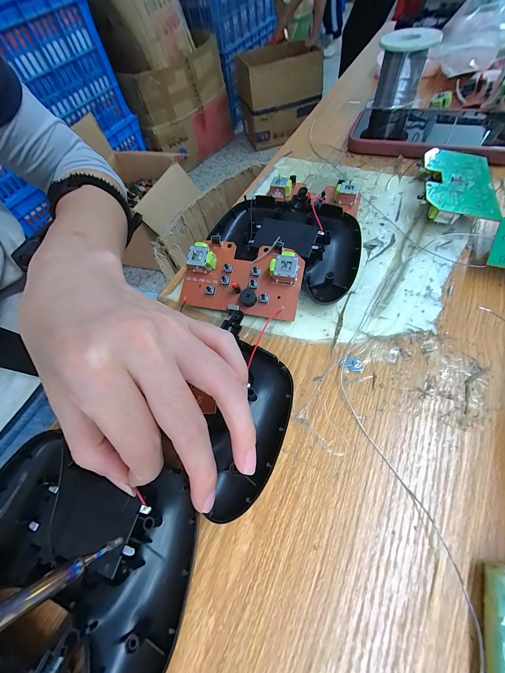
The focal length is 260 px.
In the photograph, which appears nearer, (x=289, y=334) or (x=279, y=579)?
(x=279, y=579)

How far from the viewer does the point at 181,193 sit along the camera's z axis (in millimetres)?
1224

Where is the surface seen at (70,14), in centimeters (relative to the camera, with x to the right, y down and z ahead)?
(-65.1, -115.1, 92.5)

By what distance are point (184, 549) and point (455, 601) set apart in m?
0.126

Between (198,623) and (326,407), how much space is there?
12.1cm

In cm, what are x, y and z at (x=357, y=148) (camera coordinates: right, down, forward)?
(11.9, -21.3, 29.3)

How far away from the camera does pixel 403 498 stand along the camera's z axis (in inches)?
5.27

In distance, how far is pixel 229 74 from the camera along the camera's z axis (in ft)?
5.433

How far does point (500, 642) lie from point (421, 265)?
8.20 inches

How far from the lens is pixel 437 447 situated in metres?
0.144

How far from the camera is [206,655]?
11.4 centimetres

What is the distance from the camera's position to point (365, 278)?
0.674 feet

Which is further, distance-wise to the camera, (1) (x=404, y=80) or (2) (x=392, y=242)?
(1) (x=404, y=80)

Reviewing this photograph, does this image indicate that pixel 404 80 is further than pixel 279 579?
Yes

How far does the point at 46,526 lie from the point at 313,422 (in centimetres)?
15.4

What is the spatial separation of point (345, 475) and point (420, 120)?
1.407 feet

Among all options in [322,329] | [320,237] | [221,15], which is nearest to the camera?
[322,329]

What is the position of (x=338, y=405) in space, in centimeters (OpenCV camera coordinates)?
(5.4, 4.3, 16.1)

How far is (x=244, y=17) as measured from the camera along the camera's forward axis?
160.2 centimetres

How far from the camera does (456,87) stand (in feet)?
0.998

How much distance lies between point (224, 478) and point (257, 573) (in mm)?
47

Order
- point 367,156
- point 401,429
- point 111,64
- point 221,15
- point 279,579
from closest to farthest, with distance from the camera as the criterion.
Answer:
point 279,579
point 401,429
point 367,156
point 111,64
point 221,15

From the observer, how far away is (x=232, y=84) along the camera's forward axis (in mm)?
1658
